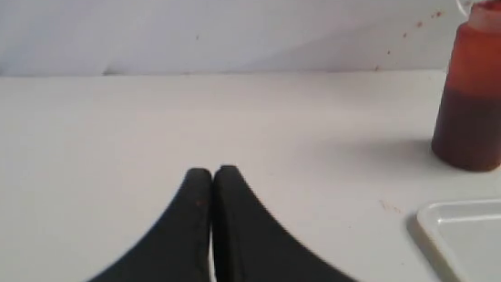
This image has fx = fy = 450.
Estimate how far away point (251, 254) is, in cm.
7.6
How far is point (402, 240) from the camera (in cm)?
38.0
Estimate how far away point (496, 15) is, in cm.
41.4
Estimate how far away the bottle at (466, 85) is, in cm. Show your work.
Physical span ≈ 15.2 cm
Endpoints: (466, 21), (466, 170)
Span in pixels = 170 - 21 = 149 px
Distance from the camera = focal length * physical span / span in pixels = 450 * 15.2 / 149 = 45.9 cm
